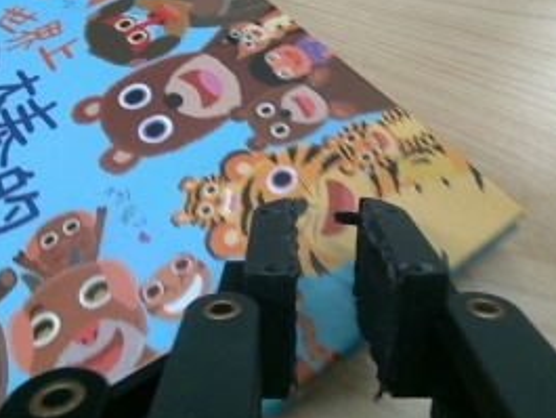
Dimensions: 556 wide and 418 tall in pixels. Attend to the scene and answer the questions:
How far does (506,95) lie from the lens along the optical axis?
0.545 ft

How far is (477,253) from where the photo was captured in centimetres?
11.5

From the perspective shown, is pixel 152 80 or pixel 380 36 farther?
pixel 380 36

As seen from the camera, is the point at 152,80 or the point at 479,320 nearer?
the point at 479,320

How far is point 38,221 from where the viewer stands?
131 mm

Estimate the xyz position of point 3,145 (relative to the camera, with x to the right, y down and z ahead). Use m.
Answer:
(-0.090, -0.021, 0.150)

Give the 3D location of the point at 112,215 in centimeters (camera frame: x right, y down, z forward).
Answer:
(-4.7, 0.2, 13.0)

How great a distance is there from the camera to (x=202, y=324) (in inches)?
2.63

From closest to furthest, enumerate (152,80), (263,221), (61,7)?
(263,221) < (152,80) < (61,7)

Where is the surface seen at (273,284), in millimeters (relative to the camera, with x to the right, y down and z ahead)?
(-1, 12, 73)

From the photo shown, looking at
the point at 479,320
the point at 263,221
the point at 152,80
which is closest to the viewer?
the point at 479,320

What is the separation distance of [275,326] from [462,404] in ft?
0.100

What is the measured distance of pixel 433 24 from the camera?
0.192 meters

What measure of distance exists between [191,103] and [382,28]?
0.312ft

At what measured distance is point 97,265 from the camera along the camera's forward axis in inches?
4.78

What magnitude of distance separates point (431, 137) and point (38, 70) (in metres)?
0.141

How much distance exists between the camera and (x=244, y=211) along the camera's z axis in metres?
0.126

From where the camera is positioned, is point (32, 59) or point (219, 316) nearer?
point (219, 316)

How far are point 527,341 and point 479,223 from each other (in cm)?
5.8

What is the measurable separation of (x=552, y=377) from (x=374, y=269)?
0.033 metres

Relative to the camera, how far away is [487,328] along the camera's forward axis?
0.066 m

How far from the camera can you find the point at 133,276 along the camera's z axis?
119 millimetres
